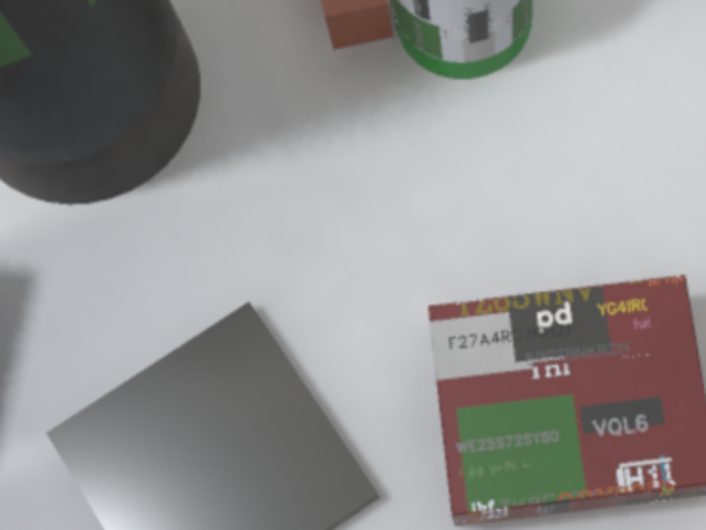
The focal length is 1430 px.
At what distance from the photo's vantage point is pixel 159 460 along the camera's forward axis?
1.606ft

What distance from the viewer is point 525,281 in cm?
50.4

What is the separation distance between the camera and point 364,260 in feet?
1.681

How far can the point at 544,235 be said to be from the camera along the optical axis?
0.508m

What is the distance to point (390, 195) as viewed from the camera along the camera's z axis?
0.518 meters

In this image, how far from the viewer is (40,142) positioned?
0.475m

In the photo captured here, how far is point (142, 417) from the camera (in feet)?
1.623
